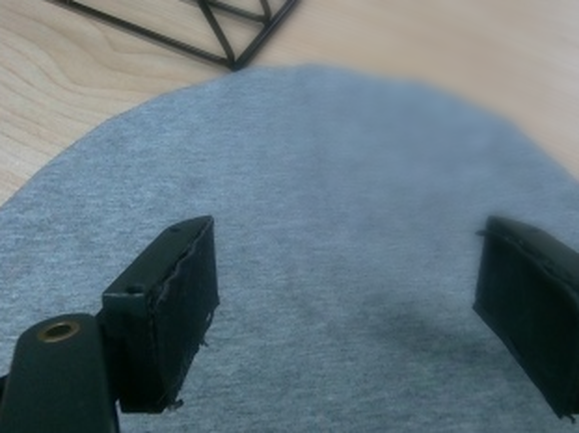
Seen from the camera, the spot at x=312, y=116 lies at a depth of sixteen centimetres.
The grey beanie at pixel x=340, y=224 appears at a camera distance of fourteen centimetres.
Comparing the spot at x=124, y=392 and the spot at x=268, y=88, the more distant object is the spot at x=268, y=88.
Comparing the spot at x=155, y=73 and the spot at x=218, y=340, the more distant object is the spot at x=155, y=73.
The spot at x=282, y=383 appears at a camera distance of twelve centimetres.
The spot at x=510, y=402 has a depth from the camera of eleven centimetres.
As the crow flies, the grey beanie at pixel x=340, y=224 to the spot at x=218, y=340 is six centimetres.
